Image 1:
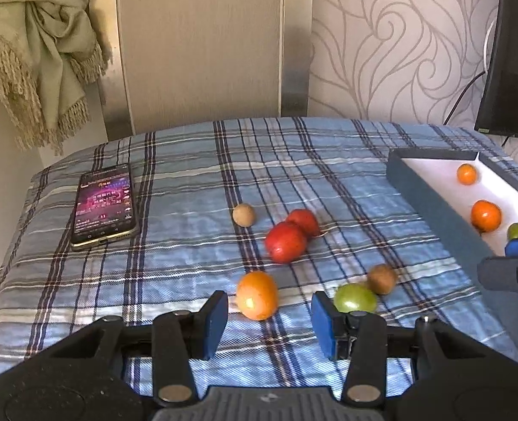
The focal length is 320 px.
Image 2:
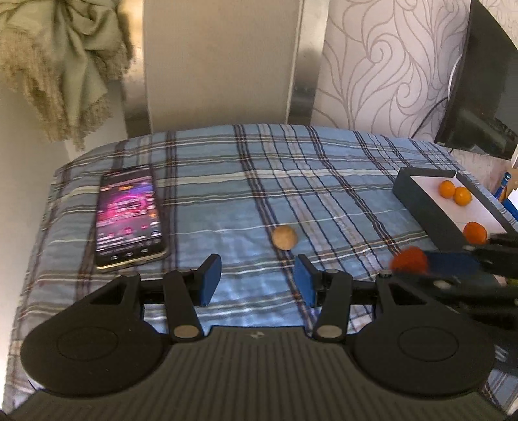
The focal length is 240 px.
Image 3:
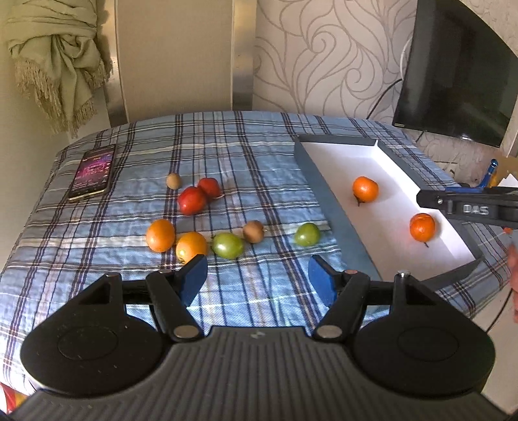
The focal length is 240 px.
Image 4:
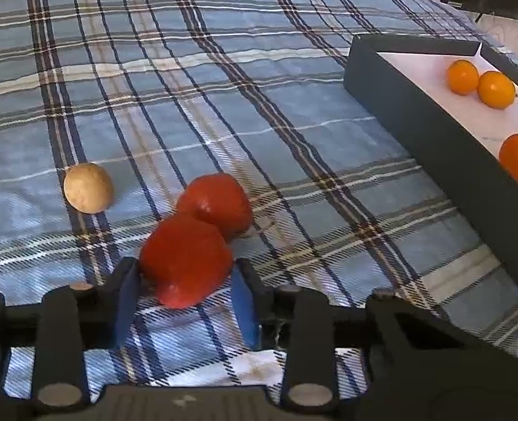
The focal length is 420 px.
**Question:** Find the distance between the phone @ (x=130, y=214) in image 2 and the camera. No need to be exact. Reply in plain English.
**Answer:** From where the picture was taken, the phone @ (x=130, y=214) in image 2 is about 23 centimeters away.

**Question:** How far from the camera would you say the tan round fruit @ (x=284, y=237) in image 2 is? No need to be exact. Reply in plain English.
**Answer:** The tan round fruit @ (x=284, y=237) in image 2 appears at a camera distance of 22 centimeters.

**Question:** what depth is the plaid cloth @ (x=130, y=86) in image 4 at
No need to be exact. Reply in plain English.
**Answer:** Seen from the camera, the plaid cloth @ (x=130, y=86) in image 4 lies at a depth of 26 centimeters.

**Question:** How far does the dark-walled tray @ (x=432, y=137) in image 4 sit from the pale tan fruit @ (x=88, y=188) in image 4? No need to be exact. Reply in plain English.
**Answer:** From the pale tan fruit @ (x=88, y=188) in image 4 to the dark-walled tray @ (x=432, y=137) in image 4 it is 20 centimeters.

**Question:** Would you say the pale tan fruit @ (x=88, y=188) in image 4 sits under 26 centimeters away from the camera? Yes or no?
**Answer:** yes

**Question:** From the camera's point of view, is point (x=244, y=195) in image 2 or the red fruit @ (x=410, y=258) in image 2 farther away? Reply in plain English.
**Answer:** Between the red fruit @ (x=410, y=258) in image 2 and point (x=244, y=195) in image 2, the greater distance from the camera belongs to point (x=244, y=195) in image 2.

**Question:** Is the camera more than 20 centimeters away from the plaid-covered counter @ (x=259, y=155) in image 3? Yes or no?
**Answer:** yes

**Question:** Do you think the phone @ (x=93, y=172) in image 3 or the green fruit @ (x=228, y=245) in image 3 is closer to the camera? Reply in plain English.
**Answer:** Of the phone @ (x=93, y=172) in image 3 and the green fruit @ (x=228, y=245) in image 3, nearest the camera position is the green fruit.

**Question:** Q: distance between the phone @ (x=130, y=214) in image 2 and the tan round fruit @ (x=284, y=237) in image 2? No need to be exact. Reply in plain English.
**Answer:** A string stretched from the phone @ (x=130, y=214) in image 2 to the tan round fruit @ (x=284, y=237) in image 2 would measure 16 centimeters.

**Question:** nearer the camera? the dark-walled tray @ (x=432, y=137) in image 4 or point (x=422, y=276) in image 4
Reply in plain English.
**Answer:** For the dark-walled tray @ (x=432, y=137) in image 4 versus point (x=422, y=276) in image 4, closer to the camera is point (x=422, y=276) in image 4.

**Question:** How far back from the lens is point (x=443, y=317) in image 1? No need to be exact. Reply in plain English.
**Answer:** The distance from the camera to point (x=443, y=317) in image 1 is 21 centimeters.

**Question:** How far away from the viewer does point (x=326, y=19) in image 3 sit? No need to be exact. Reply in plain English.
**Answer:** The distance from the camera to point (x=326, y=19) in image 3 is 50 centimeters.

